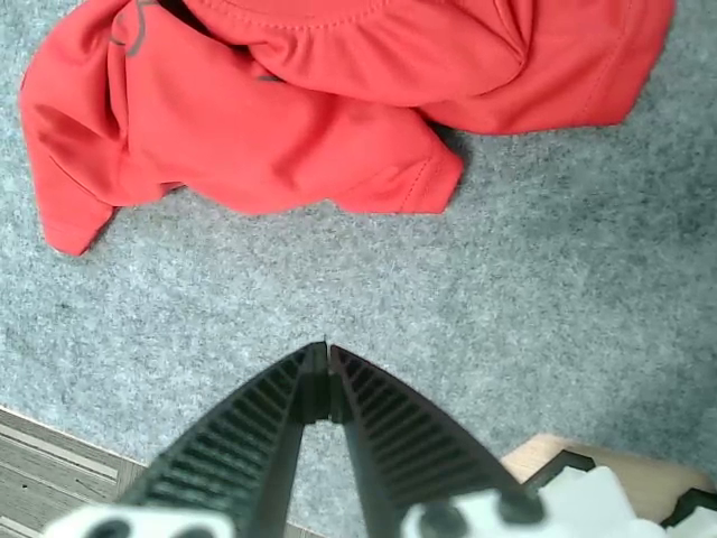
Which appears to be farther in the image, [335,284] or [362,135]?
[335,284]

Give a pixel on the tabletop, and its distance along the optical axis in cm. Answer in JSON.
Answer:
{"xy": [560, 281], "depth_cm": 21.9}

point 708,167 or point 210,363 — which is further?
point 210,363

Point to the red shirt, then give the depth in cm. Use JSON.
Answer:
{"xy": [281, 124], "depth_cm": 20.2}

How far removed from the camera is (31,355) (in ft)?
0.971

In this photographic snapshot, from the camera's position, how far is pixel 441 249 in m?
0.230

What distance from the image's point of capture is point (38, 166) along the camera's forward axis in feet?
0.848

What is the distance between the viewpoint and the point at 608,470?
0.680ft

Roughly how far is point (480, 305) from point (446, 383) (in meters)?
0.040

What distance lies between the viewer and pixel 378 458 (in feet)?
0.295

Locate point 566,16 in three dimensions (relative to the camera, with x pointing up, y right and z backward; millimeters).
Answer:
(98, 81, -195)

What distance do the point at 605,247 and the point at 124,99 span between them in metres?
0.213

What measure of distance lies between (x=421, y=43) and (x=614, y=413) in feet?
0.568

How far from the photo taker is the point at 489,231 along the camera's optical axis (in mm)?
224

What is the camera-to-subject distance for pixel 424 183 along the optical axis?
210 mm

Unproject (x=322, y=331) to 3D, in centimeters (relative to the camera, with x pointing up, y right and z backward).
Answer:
(-3.0, -1.7, -24.8)

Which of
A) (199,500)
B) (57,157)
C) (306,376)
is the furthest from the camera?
(57,157)

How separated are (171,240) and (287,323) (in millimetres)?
76

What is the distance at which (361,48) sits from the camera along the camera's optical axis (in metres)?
0.192
